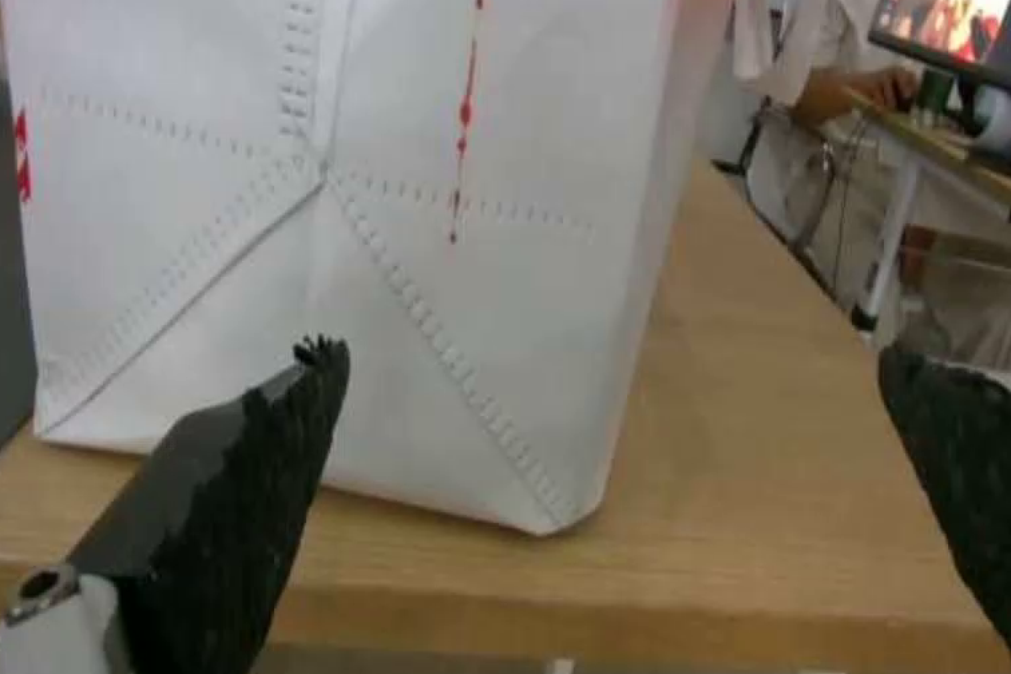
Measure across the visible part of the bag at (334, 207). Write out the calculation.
Real size ≈ 21.8 cm
Edges: (23, 207), (674, 207)
Size in the image = 674 - 23 = 651 px
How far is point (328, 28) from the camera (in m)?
0.189
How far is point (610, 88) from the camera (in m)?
0.196
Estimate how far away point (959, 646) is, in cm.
26.9
